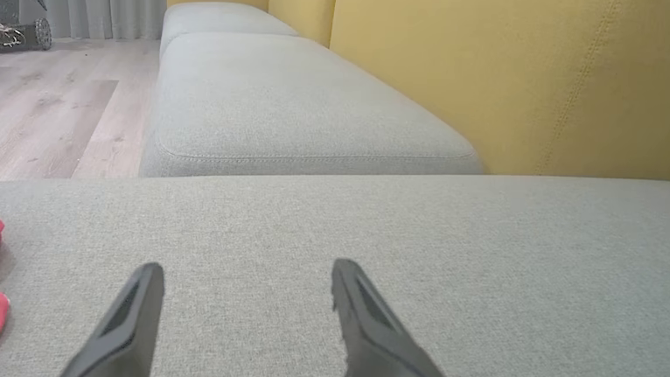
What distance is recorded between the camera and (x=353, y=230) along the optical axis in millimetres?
379

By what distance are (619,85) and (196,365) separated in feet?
2.33

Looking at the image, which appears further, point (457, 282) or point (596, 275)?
point (596, 275)

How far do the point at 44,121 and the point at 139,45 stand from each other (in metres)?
1.83

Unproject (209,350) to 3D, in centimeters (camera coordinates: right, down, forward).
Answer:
(-7.3, 9.5, 23.6)

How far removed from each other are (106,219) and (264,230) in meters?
0.14

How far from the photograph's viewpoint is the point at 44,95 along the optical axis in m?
1.82

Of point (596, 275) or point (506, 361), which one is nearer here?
point (506, 361)

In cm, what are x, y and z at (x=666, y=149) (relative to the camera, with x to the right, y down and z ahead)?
(51.4, -5.8, 77.9)

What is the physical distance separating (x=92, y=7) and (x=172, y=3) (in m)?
1.03

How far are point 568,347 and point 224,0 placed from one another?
2.87m

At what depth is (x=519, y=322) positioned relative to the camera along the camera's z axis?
1.000 ft

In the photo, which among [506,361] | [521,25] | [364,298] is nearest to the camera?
[364,298]

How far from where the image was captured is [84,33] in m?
3.24

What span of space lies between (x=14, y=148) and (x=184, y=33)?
28.15 inches

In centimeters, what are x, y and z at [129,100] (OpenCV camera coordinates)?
(-95.3, -42.4, 190.9)

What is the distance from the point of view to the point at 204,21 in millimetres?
1842

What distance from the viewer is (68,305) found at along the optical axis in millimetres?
246

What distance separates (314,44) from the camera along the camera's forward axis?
4.827 ft

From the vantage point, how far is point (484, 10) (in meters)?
0.86

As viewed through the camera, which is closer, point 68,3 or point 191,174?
point 191,174

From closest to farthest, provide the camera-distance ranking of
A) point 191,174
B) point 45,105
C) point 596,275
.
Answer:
point 596,275 < point 191,174 < point 45,105

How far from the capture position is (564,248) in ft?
1.32
